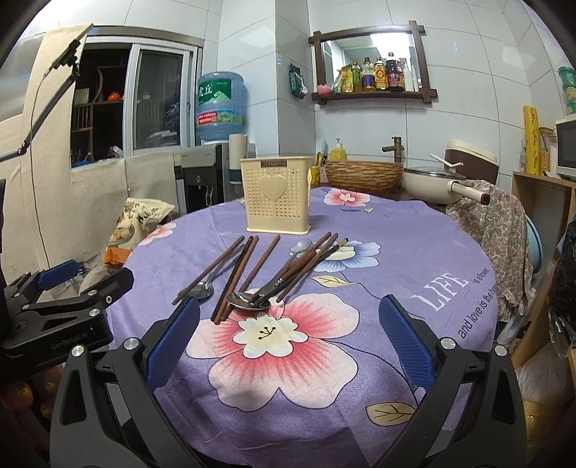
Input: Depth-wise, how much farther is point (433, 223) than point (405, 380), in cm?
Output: 33.1 centimeters, approximately.
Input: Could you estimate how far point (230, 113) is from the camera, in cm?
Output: Maybe 98.4 centimeters.
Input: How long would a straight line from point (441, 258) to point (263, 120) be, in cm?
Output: It's about 107.4 centimeters.
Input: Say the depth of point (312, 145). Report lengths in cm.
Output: I'd say 133.2 centimeters.
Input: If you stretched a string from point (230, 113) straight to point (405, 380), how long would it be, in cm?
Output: Close to 118.0 centimeters.
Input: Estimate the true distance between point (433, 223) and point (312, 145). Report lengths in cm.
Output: ~104.5 centimeters
